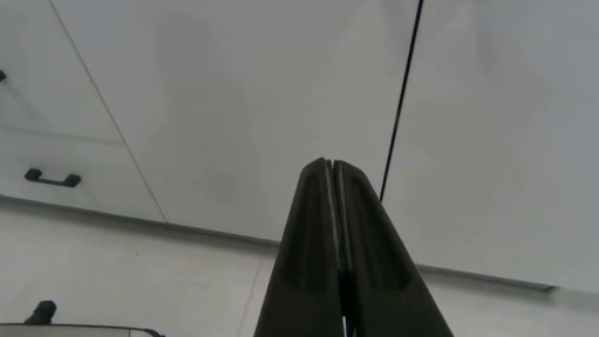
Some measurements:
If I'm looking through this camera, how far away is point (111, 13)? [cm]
43.6 centimeters
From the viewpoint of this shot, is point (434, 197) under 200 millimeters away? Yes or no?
no
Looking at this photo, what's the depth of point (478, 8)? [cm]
37.1 centimeters
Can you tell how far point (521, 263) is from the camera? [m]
0.658 meters
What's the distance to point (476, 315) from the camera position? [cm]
72.8 centimeters
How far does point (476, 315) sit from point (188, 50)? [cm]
69.6 centimeters
